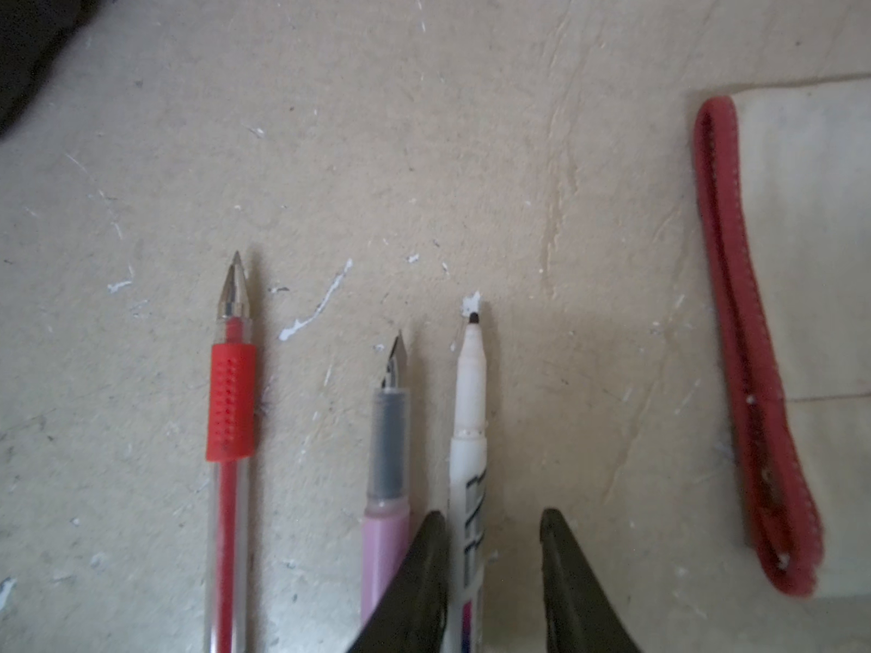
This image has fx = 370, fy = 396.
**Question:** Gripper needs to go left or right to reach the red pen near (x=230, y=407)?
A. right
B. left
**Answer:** B.

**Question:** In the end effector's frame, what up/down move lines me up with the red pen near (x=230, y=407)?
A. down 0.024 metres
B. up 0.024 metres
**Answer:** B.

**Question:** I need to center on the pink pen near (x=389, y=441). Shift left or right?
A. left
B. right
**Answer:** A.

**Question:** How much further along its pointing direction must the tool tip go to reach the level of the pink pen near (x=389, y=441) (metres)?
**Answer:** 0.016 metres

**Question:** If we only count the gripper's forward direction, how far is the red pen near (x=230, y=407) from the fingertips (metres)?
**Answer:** 0.018 metres

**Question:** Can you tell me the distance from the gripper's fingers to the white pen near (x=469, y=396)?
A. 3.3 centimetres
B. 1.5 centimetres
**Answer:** A.

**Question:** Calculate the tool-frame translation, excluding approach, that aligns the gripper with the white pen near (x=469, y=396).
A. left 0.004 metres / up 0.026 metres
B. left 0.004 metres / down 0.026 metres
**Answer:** A.

